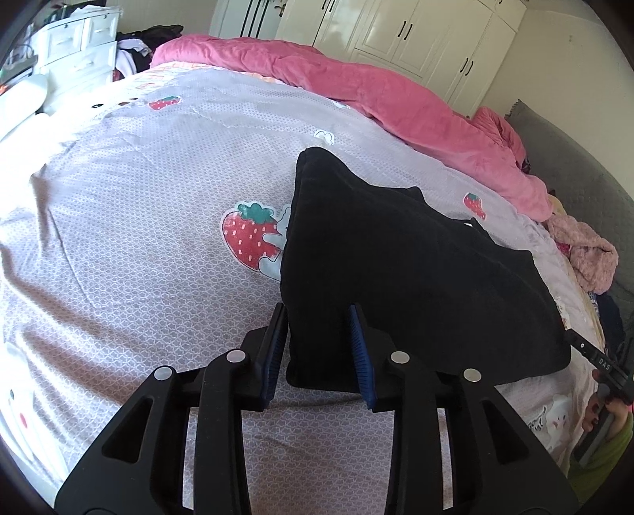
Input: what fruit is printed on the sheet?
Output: strawberries
Input: Report the depth value at the spot at pixel [249, 197]. Give it in cm. Just the number.
Output: 21.7
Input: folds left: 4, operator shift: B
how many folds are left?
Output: There are 4 folds left.
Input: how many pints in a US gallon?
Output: 8 pints
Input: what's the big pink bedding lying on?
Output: The pink bedding is lying on the bed.
Input: Estimate the distance between the camera and the lilac strawberry-print bedsheet seen at [131, 221]. Give it in cm. Just the number.
Output: 15.4
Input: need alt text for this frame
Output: Black gripper jaws in front of a dark folded garment laid out on a bed.
